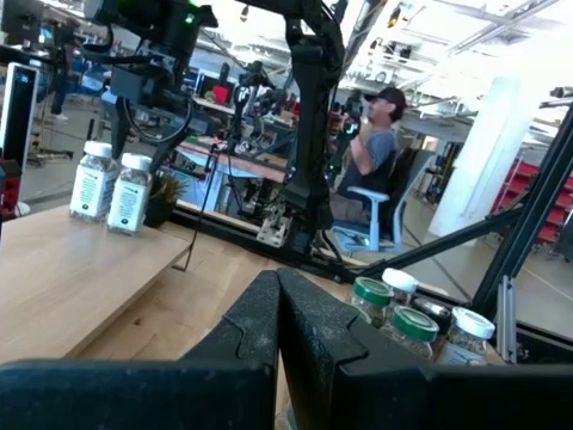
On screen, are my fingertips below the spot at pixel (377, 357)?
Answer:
Nope.
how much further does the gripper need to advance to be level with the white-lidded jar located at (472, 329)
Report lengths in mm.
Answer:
256 mm more.
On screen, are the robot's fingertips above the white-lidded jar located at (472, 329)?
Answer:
Yep.
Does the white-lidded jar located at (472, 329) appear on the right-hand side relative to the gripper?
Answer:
Yep.
